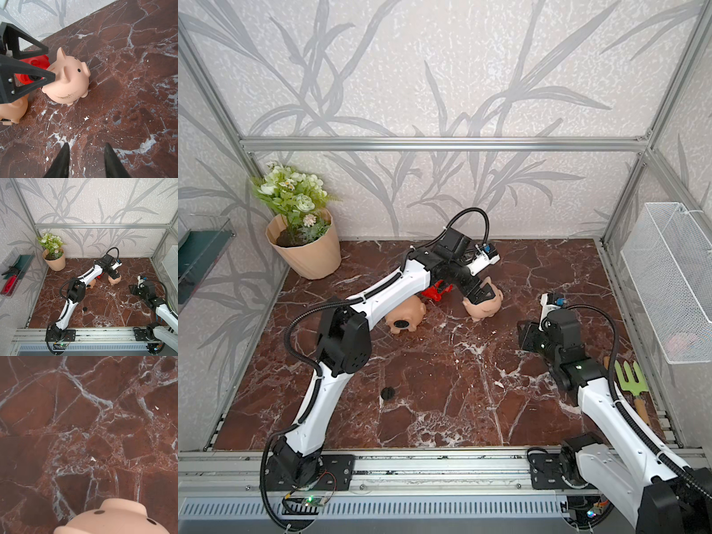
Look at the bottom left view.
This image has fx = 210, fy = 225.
[request] Give me the range from the camera to the spot at pixel [145, 474].
[reply] approx. 22.7cm
[request] From where the camera stands, is the spot at pixel [138, 490] or the spot at pixel [172, 418] closer?
[reply] the spot at pixel [138, 490]
[request] what depth is the spot at pixel [113, 484] at
[reply] approx. 22.4cm
[request] How far is the spot at pixel [145, 474] to the spot at pixel [138, 490]?
[reply] approx. 1.9cm
[request] What is the distance between the camera and the spot at pixel [80, 378]?
[reply] approx. 28.2cm
[request] Looking at this photo, what's the depth of the spot at pixel [28, 492]?
[reply] approx. 22.4cm
